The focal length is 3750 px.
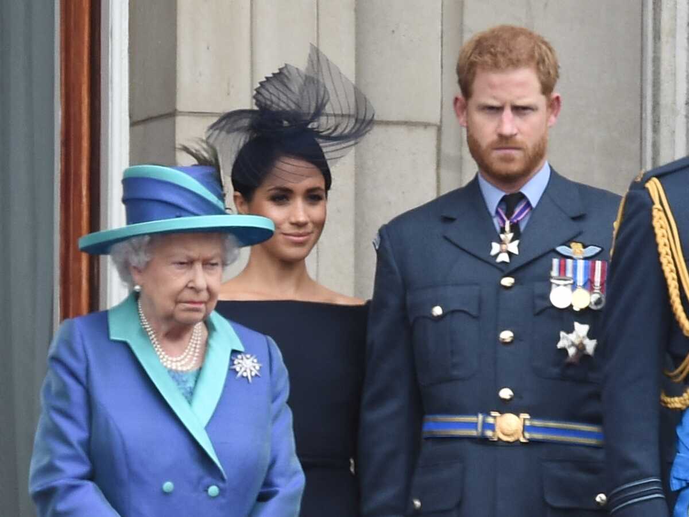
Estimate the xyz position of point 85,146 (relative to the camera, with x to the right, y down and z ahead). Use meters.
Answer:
(-0.87, -0.38, 12.62)

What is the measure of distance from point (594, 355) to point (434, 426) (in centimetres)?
48

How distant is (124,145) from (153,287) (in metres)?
4.37

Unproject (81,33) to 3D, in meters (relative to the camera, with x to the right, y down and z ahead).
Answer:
(-0.89, -0.76, 12.63)

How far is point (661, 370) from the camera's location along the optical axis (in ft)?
24.8

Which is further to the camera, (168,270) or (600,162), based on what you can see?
(600,162)

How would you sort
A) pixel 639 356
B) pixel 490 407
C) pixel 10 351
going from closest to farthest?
pixel 639 356, pixel 490 407, pixel 10 351

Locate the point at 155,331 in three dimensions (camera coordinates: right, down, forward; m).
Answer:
(-0.43, 0.16, 8.45)

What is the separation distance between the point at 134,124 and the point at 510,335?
3.62 m

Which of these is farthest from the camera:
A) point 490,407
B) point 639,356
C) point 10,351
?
point 10,351

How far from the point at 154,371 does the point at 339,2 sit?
4.98 m

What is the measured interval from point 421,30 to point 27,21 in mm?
1629

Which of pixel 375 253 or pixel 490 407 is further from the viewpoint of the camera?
pixel 375 253

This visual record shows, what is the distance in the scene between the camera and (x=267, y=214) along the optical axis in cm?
1019

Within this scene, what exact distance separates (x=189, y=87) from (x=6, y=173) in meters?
0.67

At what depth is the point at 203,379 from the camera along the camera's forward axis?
8398 millimetres

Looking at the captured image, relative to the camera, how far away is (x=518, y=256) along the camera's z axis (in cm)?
953

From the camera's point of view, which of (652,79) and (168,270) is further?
(652,79)

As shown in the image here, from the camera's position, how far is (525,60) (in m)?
9.51

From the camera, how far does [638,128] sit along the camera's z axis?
14203 millimetres

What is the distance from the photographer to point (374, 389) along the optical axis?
9617 millimetres

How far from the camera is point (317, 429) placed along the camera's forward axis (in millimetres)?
9953

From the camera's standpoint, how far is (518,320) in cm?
938
